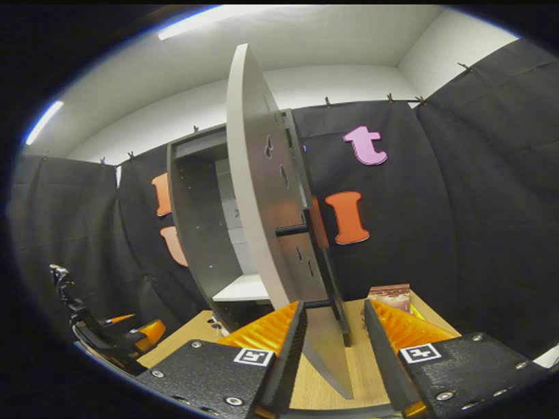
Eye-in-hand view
- Please tell me whether the spot at pixel (x=391, y=211) or the spot at pixel (x=218, y=111) is farther from the camera. Tell me briefly.
- The spot at pixel (x=218, y=111) is the farther one.
- Please tell me whether the spot at pixel (x=157, y=223) or the spot at pixel (x=207, y=92) is farther from the camera. Tell me briefly.
- The spot at pixel (x=207, y=92) is the farther one.
- What depth does the camera see the spot at pixel (x=411, y=156) at? Tell me briefly.
- Its depth is about 97.7cm.
- At what distance from the camera does the spot at pixel (x=358, y=133) appear? Tell me briefly.
- I'd estimate 104.9cm.
- What's the range from the camera to the spot at pixel (x=392, y=281)? Tell me briefly.
- Looks like 97.2cm.
- What's the as-the-crow-flies distance from the spot at pixel (x=157, y=223) to the spot at pixel (x=358, y=133)? Tell me briefly.
- I'd say 129.5cm.
- Using depth, how far is the spot at pixel (x=218, y=111) from the spot at pixel (x=392, y=281)? Tell me briefly.
- Around 181.6cm.
- Any idea how far the spot at pixel (x=391, y=211) is from the spot at pixel (x=411, y=156)? Tell me briefly.
- I get 36.4cm.
